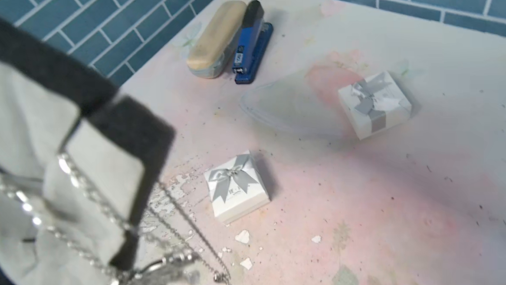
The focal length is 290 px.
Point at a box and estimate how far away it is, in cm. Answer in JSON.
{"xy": [375, 102], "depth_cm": 40.5}
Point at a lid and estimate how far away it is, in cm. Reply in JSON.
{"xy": [219, 34], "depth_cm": 56.5}
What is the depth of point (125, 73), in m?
0.70
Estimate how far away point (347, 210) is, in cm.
37.9
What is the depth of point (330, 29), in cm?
55.8
